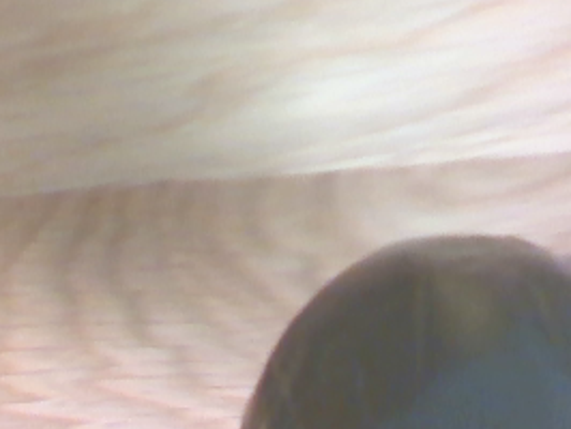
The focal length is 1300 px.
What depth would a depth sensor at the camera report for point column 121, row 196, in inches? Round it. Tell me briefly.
Roughly 8 inches from the viewpoint.

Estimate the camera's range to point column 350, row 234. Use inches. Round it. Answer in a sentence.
It's roughly 9 inches from the lens.

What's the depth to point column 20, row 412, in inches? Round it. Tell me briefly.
Approximately 8 inches.

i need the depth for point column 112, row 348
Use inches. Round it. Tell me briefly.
Depth: 8 inches.

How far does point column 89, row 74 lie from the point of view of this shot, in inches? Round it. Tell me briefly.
8 inches from the camera.

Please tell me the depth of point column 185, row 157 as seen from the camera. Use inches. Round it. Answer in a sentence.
It's 8 inches away.

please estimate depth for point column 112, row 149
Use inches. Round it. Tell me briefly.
Approximately 8 inches.

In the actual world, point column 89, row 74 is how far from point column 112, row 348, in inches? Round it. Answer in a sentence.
They're about 2 inches apart.

